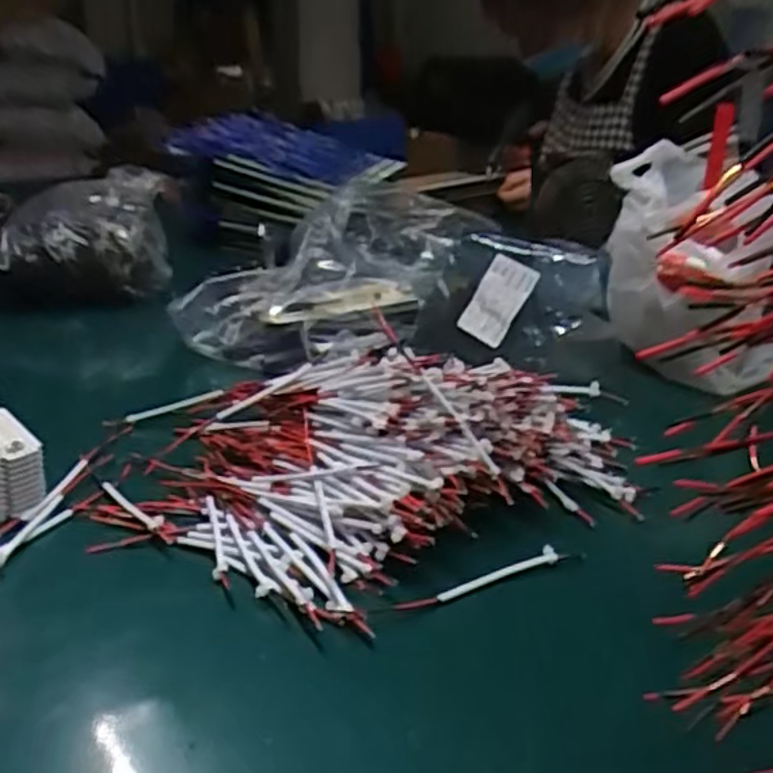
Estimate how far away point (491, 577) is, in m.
0.431
